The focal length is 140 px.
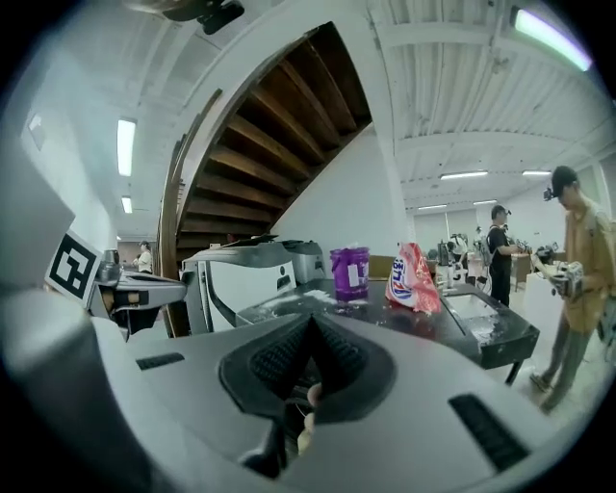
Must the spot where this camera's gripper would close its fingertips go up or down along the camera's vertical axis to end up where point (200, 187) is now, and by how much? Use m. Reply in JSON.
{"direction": "up", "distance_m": 0.523}

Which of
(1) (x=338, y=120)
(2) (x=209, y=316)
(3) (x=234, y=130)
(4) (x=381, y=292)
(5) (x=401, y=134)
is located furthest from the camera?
(5) (x=401, y=134)

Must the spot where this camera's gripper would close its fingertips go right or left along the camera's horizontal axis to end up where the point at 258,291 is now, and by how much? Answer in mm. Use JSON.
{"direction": "left", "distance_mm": 254}

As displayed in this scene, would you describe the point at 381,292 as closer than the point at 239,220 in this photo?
Yes

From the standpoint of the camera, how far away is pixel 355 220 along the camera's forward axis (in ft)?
5.149

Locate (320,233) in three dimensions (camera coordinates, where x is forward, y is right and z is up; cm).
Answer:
(175.2, 7.8, 12.2)

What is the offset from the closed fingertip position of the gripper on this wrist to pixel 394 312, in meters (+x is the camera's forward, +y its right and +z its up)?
(0.222, 0.217, -0.127)

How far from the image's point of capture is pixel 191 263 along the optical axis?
688 millimetres

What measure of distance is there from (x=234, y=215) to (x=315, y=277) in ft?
3.684

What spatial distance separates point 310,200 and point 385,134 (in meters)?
1.270

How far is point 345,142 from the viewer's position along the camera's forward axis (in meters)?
1.508

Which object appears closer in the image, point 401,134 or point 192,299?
point 192,299

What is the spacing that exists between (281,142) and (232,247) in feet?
3.734

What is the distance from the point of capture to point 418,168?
2.447 m

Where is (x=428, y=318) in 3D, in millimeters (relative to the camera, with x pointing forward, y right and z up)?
(259, 264, -172)

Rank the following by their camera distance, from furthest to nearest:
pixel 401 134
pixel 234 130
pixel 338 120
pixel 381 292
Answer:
pixel 401 134 > pixel 338 120 > pixel 234 130 > pixel 381 292

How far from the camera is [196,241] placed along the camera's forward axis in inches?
57.00

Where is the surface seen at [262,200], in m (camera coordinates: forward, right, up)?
(1.596, -0.597, 0.498)

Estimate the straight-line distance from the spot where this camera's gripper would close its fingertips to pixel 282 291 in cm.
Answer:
71.9

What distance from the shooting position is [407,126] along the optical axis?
1.459 m

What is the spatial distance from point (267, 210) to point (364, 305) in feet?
6.049

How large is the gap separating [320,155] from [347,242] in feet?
3.485

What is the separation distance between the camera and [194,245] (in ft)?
4.683

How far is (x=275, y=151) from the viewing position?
1.173m

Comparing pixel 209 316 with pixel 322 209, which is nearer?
pixel 209 316

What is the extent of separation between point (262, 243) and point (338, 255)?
1.491 ft

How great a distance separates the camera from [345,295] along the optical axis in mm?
517
